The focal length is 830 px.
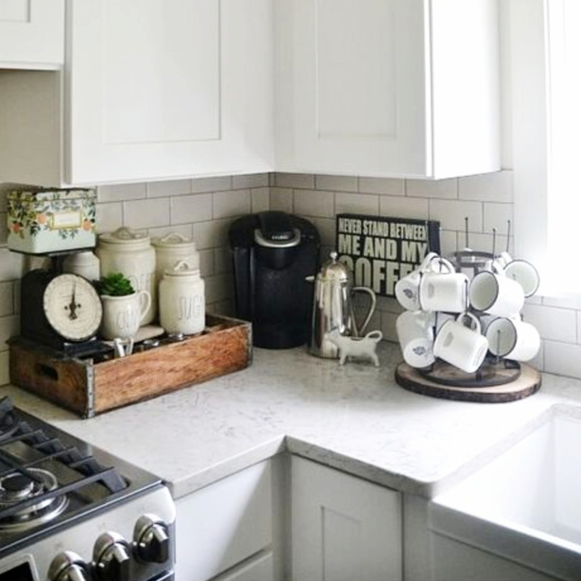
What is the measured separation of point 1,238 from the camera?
6.16 ft

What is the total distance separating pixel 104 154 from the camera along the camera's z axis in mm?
1679

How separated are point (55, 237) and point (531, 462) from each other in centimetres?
114

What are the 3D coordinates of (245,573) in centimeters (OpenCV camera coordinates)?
(-9, 55, 160)

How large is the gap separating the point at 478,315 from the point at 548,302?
0.23 meters

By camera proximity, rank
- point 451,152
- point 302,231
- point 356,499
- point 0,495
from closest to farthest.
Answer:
1. point 0,495
2. point 356,499
3. point 451,152
4. point 302,231

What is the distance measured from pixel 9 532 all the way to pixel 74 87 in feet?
2.77

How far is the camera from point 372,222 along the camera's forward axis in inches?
87.3

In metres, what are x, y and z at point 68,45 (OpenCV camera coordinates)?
(-0.43, -0.47, 1.60)

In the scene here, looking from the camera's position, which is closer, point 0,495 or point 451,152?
point 0,495

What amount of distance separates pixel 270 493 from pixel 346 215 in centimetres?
90

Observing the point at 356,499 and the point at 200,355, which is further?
the point at 200,355

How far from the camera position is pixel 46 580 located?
4.08 feet

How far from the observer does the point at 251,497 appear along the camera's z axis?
5.24 ft

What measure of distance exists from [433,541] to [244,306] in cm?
96

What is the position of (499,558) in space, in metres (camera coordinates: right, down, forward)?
(0.35, 0.45, 1.39)

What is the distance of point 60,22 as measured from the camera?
1582 millimetres

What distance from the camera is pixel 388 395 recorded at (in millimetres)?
1869

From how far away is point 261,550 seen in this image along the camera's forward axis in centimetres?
164

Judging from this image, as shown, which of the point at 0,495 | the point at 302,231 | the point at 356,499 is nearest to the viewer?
the point at 0,495

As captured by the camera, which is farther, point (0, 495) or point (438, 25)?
point (438, 25)

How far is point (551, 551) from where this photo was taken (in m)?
1.32

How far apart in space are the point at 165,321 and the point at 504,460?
85 cm
